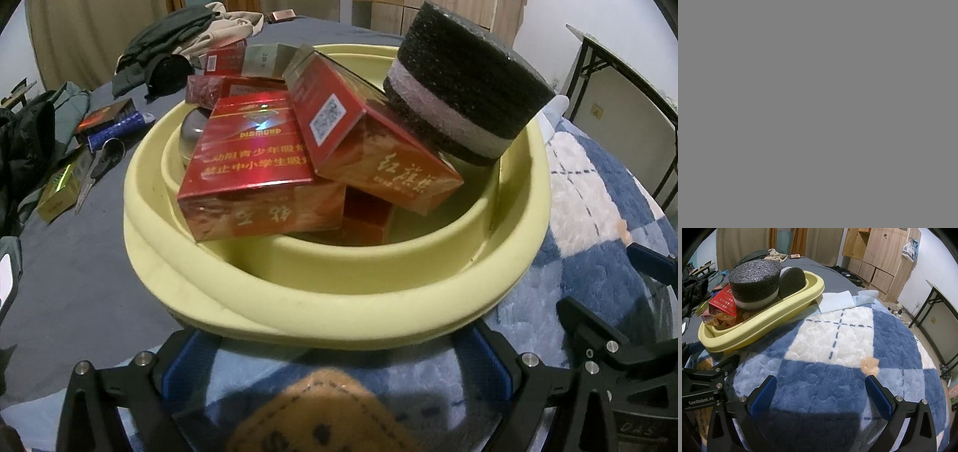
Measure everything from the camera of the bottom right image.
Let me know the depth of the fluffy blanket at column 829, row 338.
A) 15.3 centimetres
B) 25.5 centimetres
Answer: A
Let me know the depth of the point at column 750, row 364.
A) 12.3 centimetres
B) 22.6 centimetres
Answer: A
Let me know the depth of the point at column 786, row 275.
A) 7.7 centimetres
B) 26.8 centimetres
C) 14.4 centimetres
Answer: C
Let me know the depth of the point at column 784, row 379.
A) 18.0 centimetres
B) 27.2 centimetres
C) 11.9 centimetres
D) 7.9 centimetres
Answer: C
Let me know the depth of the point at column 801, row 376.
A) 12.4 centimetres
B) 22.2 centimetres
Answer: A
Let me know the depth of the point at column 731, row 312.
A) 32.6 centimetres
B) 20.3 centimetres
C) 12.7 centimetres
Answer: C
